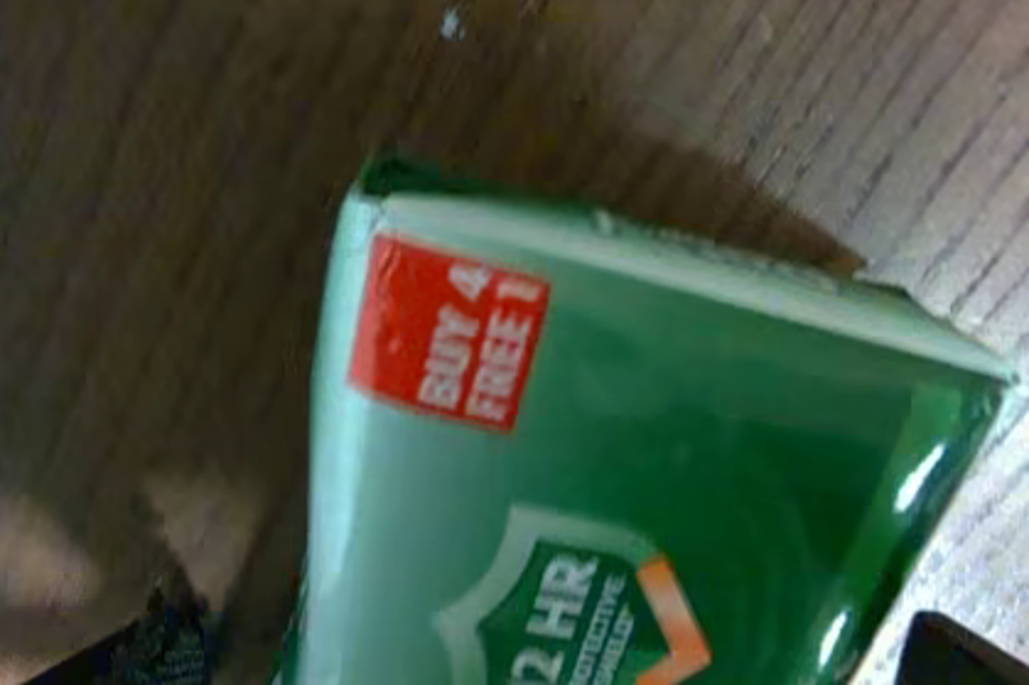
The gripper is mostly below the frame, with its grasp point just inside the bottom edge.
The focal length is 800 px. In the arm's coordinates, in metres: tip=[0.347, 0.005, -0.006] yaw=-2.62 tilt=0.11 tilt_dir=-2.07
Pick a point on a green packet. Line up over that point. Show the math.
Green packet: at (652, 425)
Where the gripper would land: (548, 674)
Gap right in the picture ≈ 0.007 m
Gap up in the picture ≈ 0.040 m
Picture right, in the arm's axes = (cos(yaw), sin(yaw)) = (cos(-2.62), sin(-2.62)) = (-0.867, -0.498)
Picture up, in the arm's axes = (-sin(yaw), cos(yaw)) = (0.498, -0.867)
Move = gap right · picture right + gap up · picture up = 0.007 · (-0.867, -0.498) + 0.040 · (0.498, -0.867) = (0.014, -0.038) m
Goal = tip + move = (0.347, 0.005) + (0.014, -0.038) = (0.361, -0.033) m
Length of the move = √(0.014² + (-0.038)²) = 0.040 m
Lined up already (within 0.02 m)? 0.040 ≥ 0.02, so no
